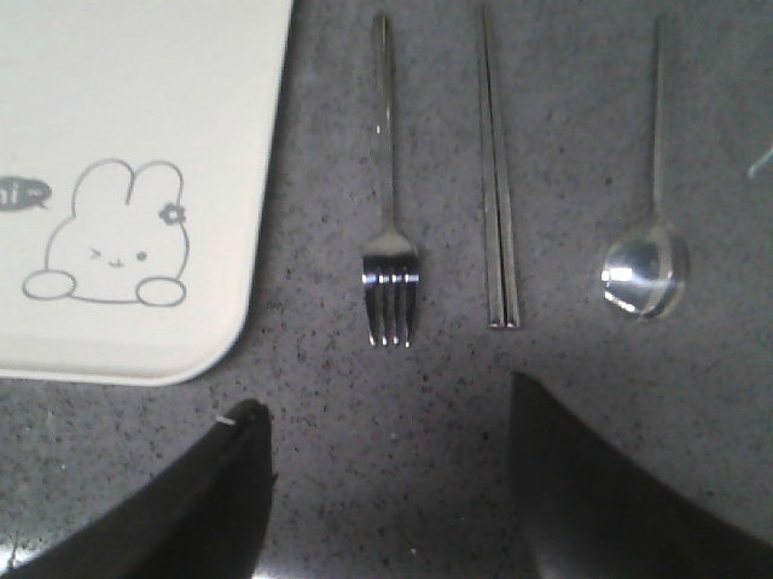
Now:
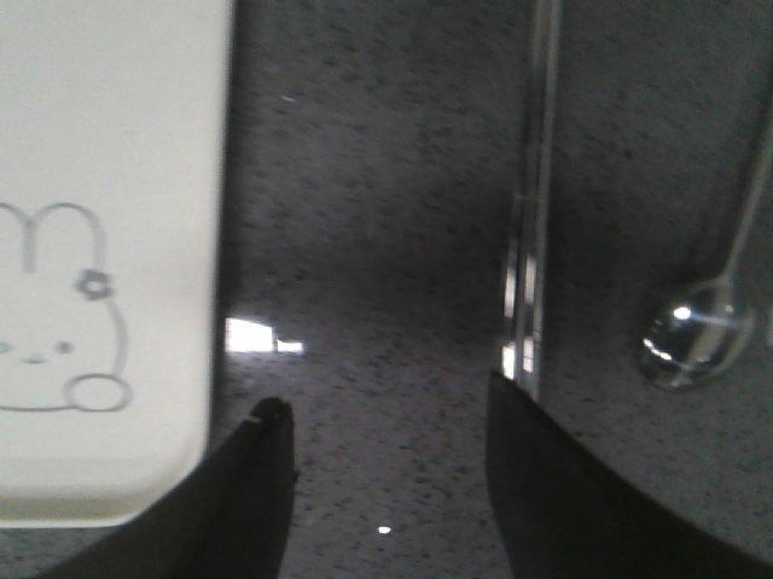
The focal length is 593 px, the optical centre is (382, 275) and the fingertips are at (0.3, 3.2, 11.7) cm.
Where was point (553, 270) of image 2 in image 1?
[521, 223]
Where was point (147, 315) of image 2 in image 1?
[208, 237]
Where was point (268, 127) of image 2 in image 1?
[306, 125]
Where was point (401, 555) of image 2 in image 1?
[409, 463]
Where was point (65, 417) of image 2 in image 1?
[132, 309]
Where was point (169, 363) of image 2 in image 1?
[220, 272]
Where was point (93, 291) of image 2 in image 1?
[170, 218]
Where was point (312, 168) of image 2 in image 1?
[335, 150]
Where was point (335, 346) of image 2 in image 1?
[350, 271]
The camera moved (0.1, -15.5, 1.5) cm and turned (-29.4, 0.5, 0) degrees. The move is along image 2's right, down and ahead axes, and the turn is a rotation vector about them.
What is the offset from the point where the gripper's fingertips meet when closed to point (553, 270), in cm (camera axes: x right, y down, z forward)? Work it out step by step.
Match in image 1: (521, 223)
Lens distortion: small
With the camera's turn undone = (521, 223) rotated by (29.4, -0.5, 0) degrees = (544, -131)
Disparity in y = -131 − 270 = -401 px
Pixels from centre = -131 − 275 = -406 px
Depth = (focal length × move down − pixels from centre × move ahead) / disparity = (593 × (-15.5) − (-406) × 1.5) / (-401) = (-9191.5 − (-609)) / (-401) = -8582.5 / (-401) = 21.4 cm
Right of the camera = (x − centre x) × depth / focal length = (553 − 382) × 21.4 / 593 = 6.2 cm
Down from the camera = (y − centre y) × depth / focal length = (270 − 275) × 21.4 / 593 = -0.2 cm
Offset = (right, down, depth) − fingertips = (6.2, -0.2, 21.4) − (0.3, 3.2, 11.7) = (5.9, -3.4, 9.7) cm
Is that point where the fingertips would close? no
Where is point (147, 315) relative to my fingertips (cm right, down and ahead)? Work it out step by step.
Match in image 1: (208, 237)
Lens distortion: small
With the camera's turn undone = (208, 237) rotated by (29.4, -0.5, 0) degrees = (168, -112)
Disparity in y = -112 − 315 = -427 px
Pixels from centre = -112 − 275 = -387 px
Depth = (focal length × move down − pixels from centre × move ahead) / disparity = (593 × (-15.5) − (-387) × 1.5) / (-427) = (-9191.5 − (-580.5)) / (-427) = -8611 / (-427) = 20.2 cm
Right of the camera = (x − centre x) × depth / focal length = (147 − 382) × 20.2 / 593 = -8.0 cm
Down from the camera = (y − centre y) × depth / focal length = (315 − 275) × 20.2 / 593 = 1.4 cm
Offset = (right, down, depth) − fingertips = (-8.0, 1.4, 20.2) − (0.3, 3.2, 11.7) = (-8.3, -1.8, 8.5) cm
Is that point where the fingertips would close? no
